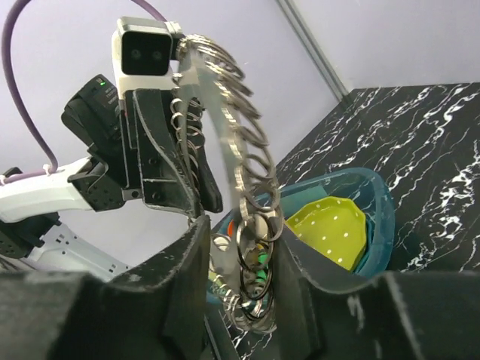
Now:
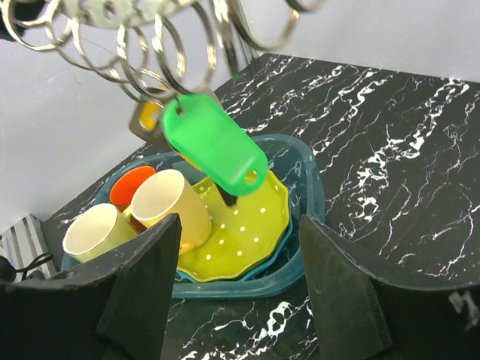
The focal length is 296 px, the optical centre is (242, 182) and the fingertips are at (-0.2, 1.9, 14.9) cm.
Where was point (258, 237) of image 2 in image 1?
[341, 258]
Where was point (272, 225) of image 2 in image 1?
[353, 246]
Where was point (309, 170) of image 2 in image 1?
[379, 197]
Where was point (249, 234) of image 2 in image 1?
[334, 255]
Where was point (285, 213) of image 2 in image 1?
[363, 236]
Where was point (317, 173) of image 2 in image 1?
[388, 201]
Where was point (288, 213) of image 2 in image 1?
[365, 237]
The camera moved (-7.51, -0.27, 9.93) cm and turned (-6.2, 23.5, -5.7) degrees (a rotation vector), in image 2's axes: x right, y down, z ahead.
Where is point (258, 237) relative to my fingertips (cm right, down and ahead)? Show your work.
In image 1: (341, 258)
Lens distortion: small
With the camera's turn undone = (341, 258) rotated by (6.2, -23.5, 5.7) degrees = (210, 225)
Parallax in x = 210 - 258 = -48 px
Pixels from centre = 210 - 242 = -32 px
Depth = (focal length * move right - pixels from centre * move ahead) / parallax = (296 * (-7.51) - (-32) * 9.93) / (-48) = (-2222.96 - (-317.76)) / (-48) = -1905.2 / (-48) = 39.7 cm
Right of the camera = (x - centre x) * depth / focal length = (258 - 242) * 39.7 / 296 = 2.1 cm
Down from the camera = (y - centre y) * depth / focal length = (237 - 182) * 39.7 / 296 = 7.4 cm
From the fingertips = (right, down, depth) - fingertips = (2.1, 7.4, 39.7) - (-0.2, 1.9, 14.9) = (2.3, 5.5, 24.8) cm
Between the fingers? no
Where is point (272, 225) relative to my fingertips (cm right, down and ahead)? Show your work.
In image 1: (353, 246)
Lens distortion: small
With the camera's turn undone = (353, 246) rotated by (6.2, -23.5, 5.7) degrees = (221, 214)
Parallax in x = 221 - 272 = -51 px
Pixels from centre = 221 - 242 = -21 px
Depth = (focal length * move right - pixels from centre * move ahead) / parallax = (296 * (-7.51) - (-21) * 9.93) / (-51) = (-2222.96 - (-208.53)) / (-51) = -2014.43 / (-51) = 39.5 cm
Right of the camera = (x - centre x) * depth / focal length = (272 - 242) * 39.5 / 296 = 4.0 cm
Down from the camera = (y - centre y) * depth / focal length = (225 - 182) * 39.5 / 296 = 5.7 cm
From the fingertips = (right, down, depth) - fingertips = (4.0, 5.7, 39.5) - (-0.2, 1.9, 14.9) = (4.2, 3.8, 24.6) cm
Between the fingers? no
